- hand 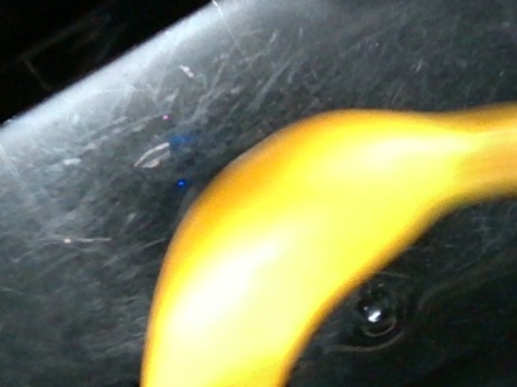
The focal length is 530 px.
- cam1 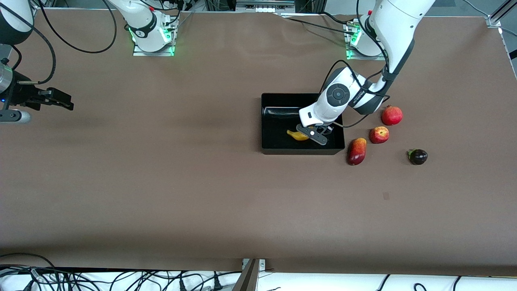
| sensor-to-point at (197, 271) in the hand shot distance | 117 mm. |
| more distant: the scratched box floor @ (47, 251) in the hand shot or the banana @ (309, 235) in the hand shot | The scratched box floor. |
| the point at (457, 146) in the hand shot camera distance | 123 mm. |
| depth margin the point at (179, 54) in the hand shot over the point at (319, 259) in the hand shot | 21 mm. |
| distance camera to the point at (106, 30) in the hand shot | 137 mm. |
